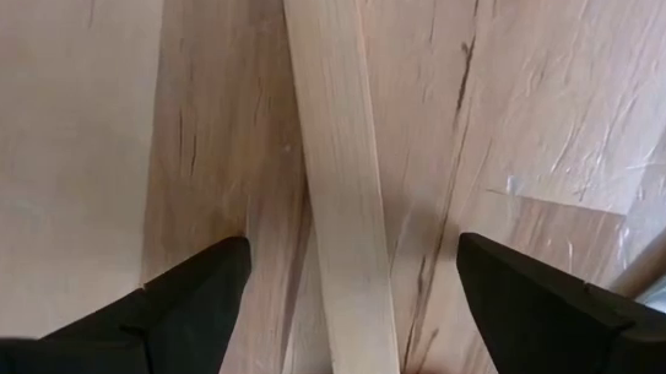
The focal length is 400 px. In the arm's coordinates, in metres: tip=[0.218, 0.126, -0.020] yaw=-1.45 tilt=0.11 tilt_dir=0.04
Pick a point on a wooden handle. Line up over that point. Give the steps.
Wooden handle: at (336, 193)
Spot straight below the gripper: (359, 247)
Error right in the image ~ -0.007 m
Error up in the image ~ 0.017 m
Image right, in the arm's axes = (cos(yaw), sin(yaw)) = (cos(-1.45), sin(-1.45)) = (0.121, -0.993)
Image up, in the arm's axes = (-sin(yaw), cos(yaw)) = (0.993, 0.121)
Move = error right * image right + error up * image up = -0.007 * (0.121, -0.993) + 0.017 * (0.993, 0.121) = (0.016, 0.009) m
New position = tip + move = (0.218, 0.126) + (0.016, 0.009) = (0.234, 0.135) m
Length of the move = sqrt(0.016**2 + 0.009**2) = 0.018 m
Lined up before the move (within 0.02 m)? 0.018 < 0.02, so yes
